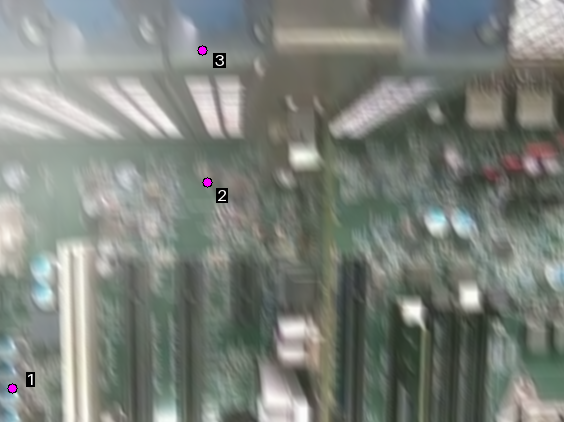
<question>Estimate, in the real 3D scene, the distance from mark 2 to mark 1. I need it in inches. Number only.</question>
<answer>4.2</answer>
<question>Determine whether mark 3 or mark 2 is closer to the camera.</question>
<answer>mark 3</answer>
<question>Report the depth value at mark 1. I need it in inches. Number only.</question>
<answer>7.9</answer>
